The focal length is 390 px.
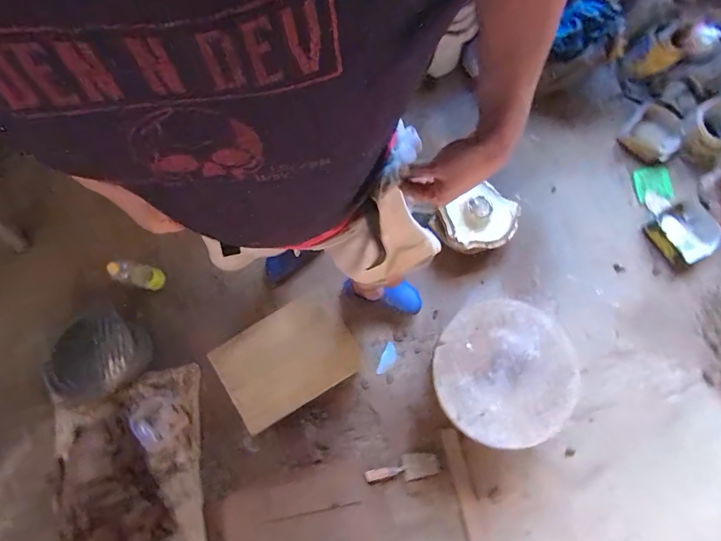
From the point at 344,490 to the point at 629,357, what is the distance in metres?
1.090

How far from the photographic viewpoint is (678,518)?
1328 millimetres

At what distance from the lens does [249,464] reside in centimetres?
136.5

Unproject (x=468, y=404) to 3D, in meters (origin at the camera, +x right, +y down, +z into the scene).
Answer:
(0.308, 0.382, 1.117)

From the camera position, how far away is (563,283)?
1.486 m

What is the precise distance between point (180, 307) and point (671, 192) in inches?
75.81

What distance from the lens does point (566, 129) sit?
5.296 feet

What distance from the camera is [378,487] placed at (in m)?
1.318

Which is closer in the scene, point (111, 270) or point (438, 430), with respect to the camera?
point (111, 270)

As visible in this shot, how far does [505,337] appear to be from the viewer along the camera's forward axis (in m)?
1.145

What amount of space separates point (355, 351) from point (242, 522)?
0.669m

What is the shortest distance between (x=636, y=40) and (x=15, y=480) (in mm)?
2954

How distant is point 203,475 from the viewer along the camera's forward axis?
1366 mm

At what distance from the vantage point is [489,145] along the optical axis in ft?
1.517

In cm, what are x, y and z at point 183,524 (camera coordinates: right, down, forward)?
(-58.7, 84.3, 130.0)

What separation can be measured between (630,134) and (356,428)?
1549 millimetres

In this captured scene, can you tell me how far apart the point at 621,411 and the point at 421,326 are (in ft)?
2.504

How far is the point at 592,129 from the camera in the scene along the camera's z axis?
1583 millimetres

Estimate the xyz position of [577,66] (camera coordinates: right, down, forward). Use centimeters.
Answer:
(81.6, -76.8, 147.0)

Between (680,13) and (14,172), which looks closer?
(14,172)
